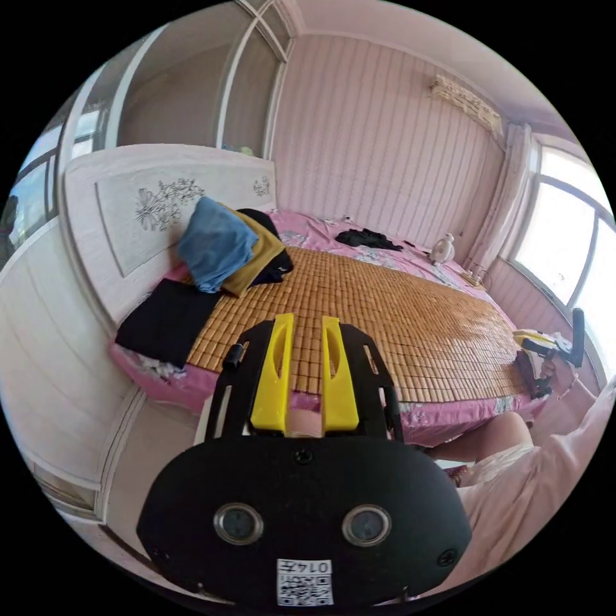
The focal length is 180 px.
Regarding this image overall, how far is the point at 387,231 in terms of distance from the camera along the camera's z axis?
2037mm

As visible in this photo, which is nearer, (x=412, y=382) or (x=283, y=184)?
(x=412, y=382)

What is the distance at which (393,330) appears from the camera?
2.117ft

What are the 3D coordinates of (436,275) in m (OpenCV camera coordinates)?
(1.036, -0.318, 1.251)

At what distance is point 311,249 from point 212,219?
697 mm

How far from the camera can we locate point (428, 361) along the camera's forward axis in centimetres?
54.7

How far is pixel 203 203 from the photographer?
51.6 cm

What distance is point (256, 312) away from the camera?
0.596m

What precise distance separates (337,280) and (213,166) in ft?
3.198

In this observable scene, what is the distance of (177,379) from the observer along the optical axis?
1.263 feet

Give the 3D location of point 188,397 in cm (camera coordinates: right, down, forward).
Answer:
(-34.2, 23.4, 41.3)

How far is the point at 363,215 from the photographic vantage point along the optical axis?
1957 millimetres

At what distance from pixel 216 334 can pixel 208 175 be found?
902 mm

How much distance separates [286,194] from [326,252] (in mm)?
1351

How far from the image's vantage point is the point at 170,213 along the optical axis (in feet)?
1.846

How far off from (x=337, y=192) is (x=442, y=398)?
2.167 m

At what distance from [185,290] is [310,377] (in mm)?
516

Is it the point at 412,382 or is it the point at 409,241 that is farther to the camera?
the point at 409,241

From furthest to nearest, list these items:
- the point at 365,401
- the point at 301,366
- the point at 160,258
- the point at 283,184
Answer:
the point at 283,184, the point at 160,258, the point at 301,366, the point at 365,401

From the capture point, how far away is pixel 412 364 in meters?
0.529

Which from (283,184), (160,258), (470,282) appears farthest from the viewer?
(283,184)

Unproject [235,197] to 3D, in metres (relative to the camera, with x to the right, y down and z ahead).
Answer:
(-0.529, -0.824, 1.062)

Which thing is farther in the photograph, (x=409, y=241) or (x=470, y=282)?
(x=409, y=241)
